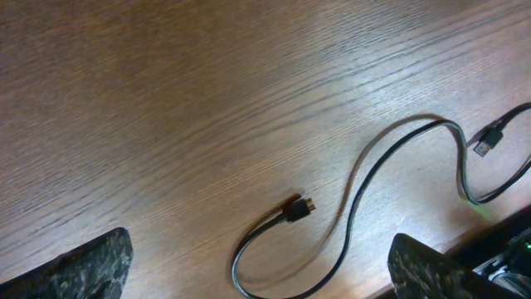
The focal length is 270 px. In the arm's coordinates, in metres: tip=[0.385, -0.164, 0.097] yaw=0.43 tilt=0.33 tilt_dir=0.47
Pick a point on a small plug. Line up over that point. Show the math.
Small plug: pixel (493, 135)
Spot straight below the gripper: (214, 133)
Gap right in the picture ≈ 0.293 m
Gap up in the picture ≈ -0.034 m
Picture right, in the arm's axes = (cos(yaw), sin(yaw)) = (cos(0.43), sin(0.43)) = (0.909, 0.417)
Picture up, in the arm's axes = (-sin(yaw), cos(yaw)) = (-0.417, 0.909)
Move = gap right × picture right + gap up × picture up = 0.293 × (0.909, 0.417) + (-0.034) × (-0.417, 0.909) = (0.281, 0.091) m
Goal = tip + move = (0.385, -0.164) + (0.281, 0.091) = (0.666, -0.073) m
Length of the move = √(0.281² + 0.091²) = 0.295 m
Lined up before the move (within 0.02 m)? 0.295 ≥ 0.02, so no
